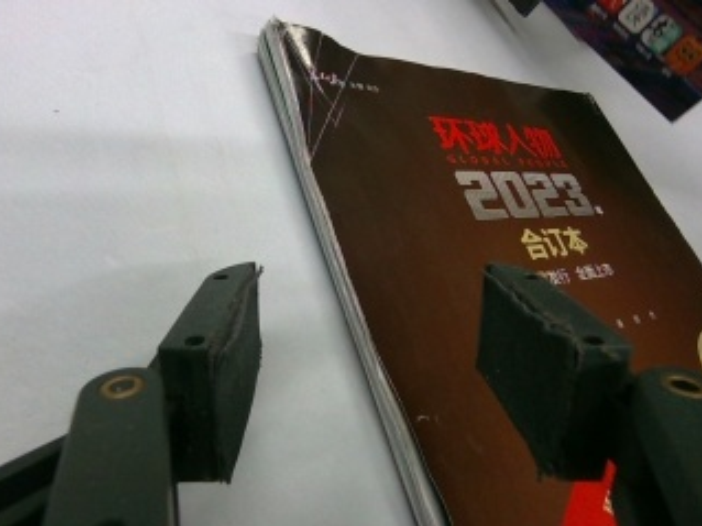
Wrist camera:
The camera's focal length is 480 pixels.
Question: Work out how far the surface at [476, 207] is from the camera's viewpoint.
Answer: Around 7.3 in.

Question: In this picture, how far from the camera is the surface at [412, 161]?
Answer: The surface at [412, 161] sits about 7.1 in away.

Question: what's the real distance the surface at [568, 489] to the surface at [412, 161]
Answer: Straight line: 4.7 in.

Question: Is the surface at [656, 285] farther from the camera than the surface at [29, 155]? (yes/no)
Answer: Yes.

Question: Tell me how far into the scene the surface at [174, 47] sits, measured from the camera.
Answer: It's roughly 6.3 in from the lens.

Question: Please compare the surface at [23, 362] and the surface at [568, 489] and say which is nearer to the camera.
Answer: The surface at [23, 362] is closest.

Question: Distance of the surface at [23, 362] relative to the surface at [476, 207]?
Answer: Around 6.0 in.

